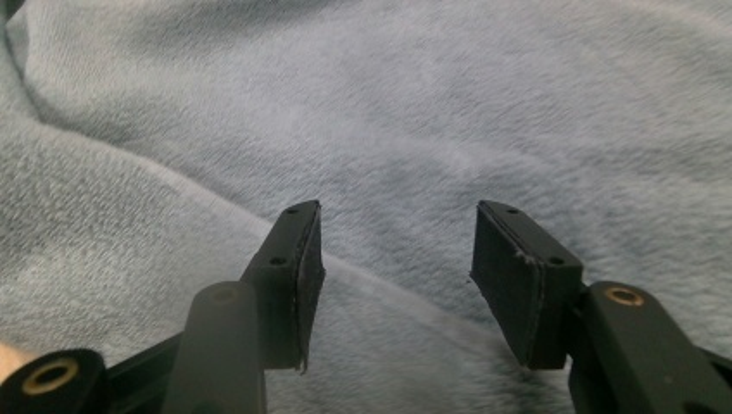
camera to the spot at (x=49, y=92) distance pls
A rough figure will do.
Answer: That's 19 cm.
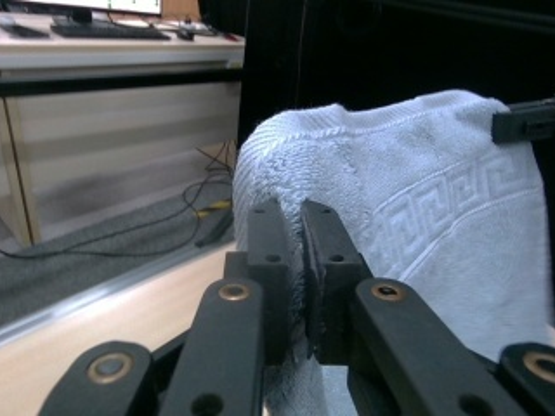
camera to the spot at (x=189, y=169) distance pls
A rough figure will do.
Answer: That's 217 cm.
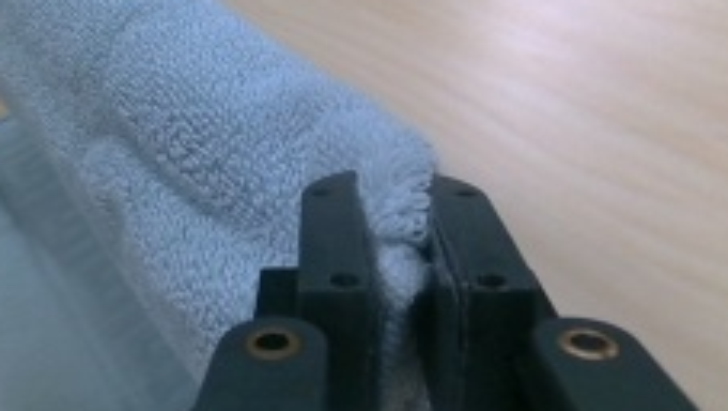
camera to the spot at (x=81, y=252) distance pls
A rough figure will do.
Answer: That's 31 cm.
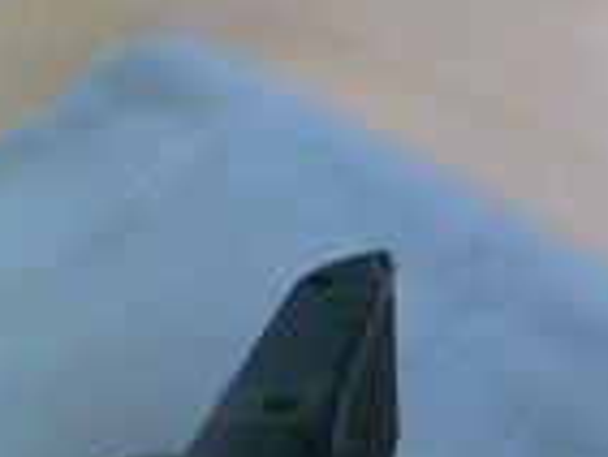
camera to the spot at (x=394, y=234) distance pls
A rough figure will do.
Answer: That's 32 cm.
